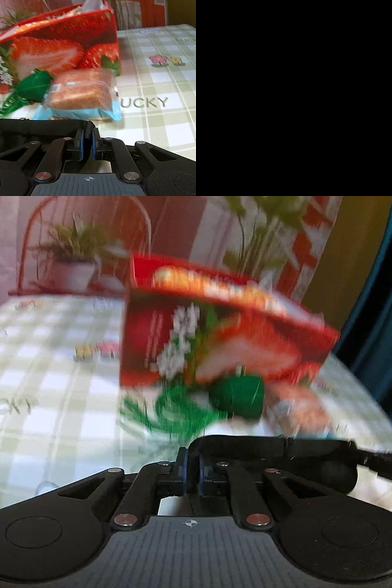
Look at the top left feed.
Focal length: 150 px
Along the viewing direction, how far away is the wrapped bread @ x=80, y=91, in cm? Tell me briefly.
The z-distance from the camera to the wrapped bread @ x=80, y=91 is 20.8 centimeters.
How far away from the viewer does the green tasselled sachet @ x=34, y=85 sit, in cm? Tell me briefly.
The depth of the green tasselled sachet @ x=34, y=85 is 24.6 centimeters.
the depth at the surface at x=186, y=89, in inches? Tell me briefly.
Seen from the camera, the surface at x=186, y=89 lies at a depth of 8.7 inches.
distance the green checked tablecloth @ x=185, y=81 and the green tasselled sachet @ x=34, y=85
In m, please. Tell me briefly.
From the green checked tablecloth @ x=185, y=81 to the green tasselled sachet @ x=34, y=85 it is 0.270 meters.
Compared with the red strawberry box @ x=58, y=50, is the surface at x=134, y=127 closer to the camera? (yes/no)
yes
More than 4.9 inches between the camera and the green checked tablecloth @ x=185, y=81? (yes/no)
yes
